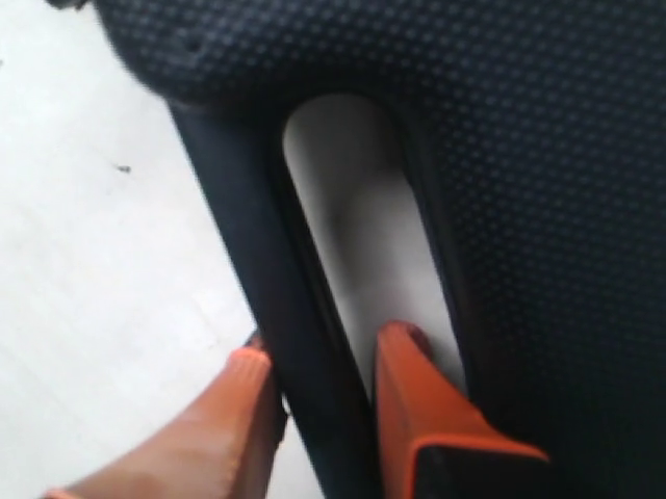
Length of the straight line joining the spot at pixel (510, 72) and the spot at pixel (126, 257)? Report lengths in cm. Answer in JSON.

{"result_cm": 10.8}

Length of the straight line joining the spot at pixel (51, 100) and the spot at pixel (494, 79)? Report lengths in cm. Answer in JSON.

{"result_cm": 10.7}

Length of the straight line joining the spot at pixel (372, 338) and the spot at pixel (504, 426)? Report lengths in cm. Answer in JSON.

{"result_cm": 4.6}

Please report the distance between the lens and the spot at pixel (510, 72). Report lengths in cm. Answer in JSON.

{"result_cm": 7.2}

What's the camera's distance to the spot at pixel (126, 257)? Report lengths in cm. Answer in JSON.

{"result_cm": 13.9}

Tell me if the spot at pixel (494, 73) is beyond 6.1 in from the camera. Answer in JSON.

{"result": false}

